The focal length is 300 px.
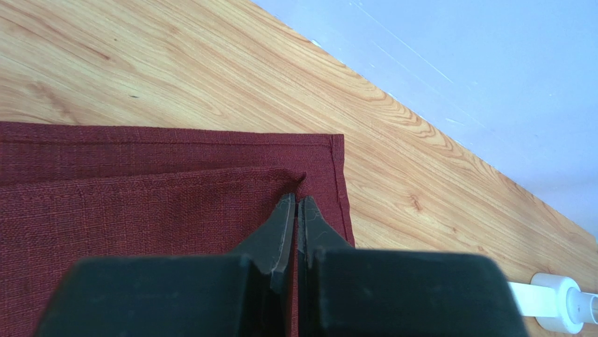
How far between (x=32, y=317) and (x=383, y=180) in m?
0.229

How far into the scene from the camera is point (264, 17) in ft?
0.732

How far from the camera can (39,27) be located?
0.150m

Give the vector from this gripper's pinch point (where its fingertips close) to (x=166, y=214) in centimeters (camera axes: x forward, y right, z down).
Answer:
(1.0, -6.8, 0.8)

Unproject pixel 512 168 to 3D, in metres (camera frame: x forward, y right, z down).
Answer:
(0.344, 0.251, 0.001)

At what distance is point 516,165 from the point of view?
33.9 cm

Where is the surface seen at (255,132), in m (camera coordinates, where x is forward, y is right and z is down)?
(0.199, -0.026, -0.023)

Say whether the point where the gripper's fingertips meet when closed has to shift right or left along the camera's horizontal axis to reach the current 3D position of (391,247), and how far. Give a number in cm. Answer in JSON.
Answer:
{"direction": "right", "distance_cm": 7.7}

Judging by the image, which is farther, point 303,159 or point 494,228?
point 494,228

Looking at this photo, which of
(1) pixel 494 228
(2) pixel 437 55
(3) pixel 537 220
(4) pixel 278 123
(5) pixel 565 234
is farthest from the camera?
(5) pixel 565 234

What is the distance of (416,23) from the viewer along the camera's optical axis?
21.1 cm

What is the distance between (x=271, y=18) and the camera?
227 mm

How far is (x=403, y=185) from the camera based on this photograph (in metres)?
0.262

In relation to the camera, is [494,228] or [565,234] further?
[565,234]

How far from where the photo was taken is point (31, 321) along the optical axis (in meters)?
0.125

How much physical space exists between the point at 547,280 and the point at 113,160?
1.405ft

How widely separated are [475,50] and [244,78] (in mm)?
171

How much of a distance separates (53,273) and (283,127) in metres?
0.147

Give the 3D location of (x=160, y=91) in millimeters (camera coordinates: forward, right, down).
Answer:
(174, -78, -44)

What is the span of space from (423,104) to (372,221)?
0.127 meters

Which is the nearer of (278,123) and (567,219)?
(278,123)

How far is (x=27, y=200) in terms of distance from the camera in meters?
0.131

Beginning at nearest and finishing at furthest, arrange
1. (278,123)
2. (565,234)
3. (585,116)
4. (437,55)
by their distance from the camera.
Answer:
(278,123) < (437,55) < (585,116) < (565,234)

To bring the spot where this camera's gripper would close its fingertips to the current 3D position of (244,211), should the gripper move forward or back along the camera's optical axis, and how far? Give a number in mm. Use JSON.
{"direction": "forward", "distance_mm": 32}

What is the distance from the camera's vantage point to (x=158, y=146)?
0.166m

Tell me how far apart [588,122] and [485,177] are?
9.9 cm

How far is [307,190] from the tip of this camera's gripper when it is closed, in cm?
6.0
